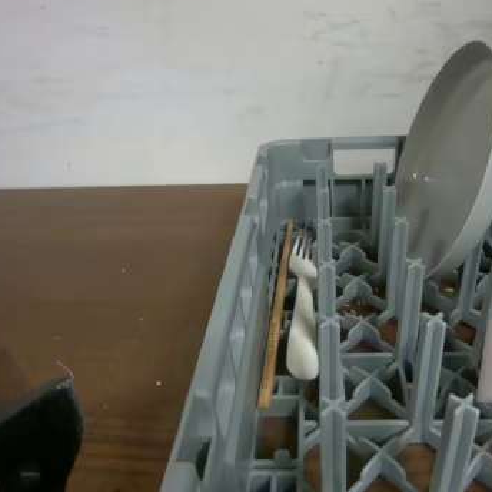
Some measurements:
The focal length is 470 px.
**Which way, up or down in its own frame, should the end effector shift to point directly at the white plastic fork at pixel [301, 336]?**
down

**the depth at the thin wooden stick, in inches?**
about 11.7 in

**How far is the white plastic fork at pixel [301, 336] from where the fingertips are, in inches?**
about 9.3 in

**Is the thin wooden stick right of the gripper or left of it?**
left

